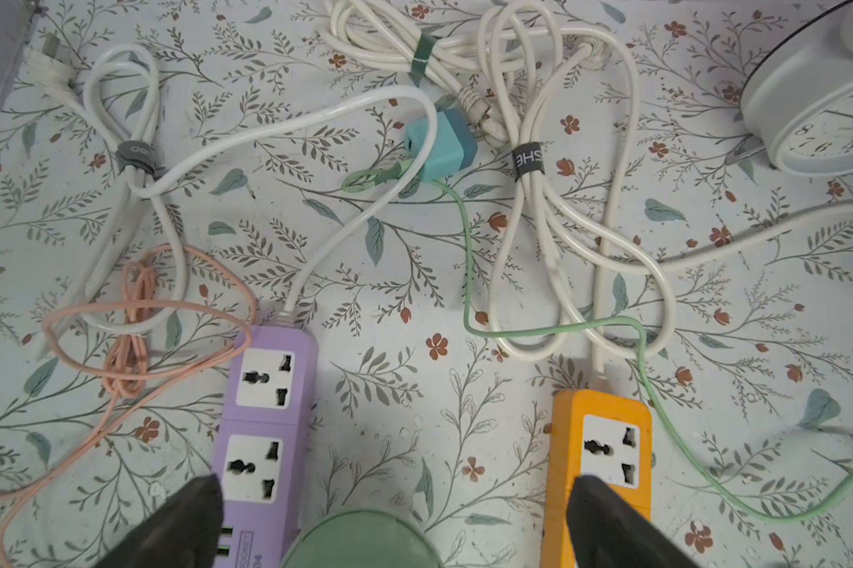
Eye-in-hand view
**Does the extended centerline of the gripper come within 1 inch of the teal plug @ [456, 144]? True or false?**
False

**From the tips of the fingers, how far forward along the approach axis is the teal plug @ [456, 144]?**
About 242 millimeters

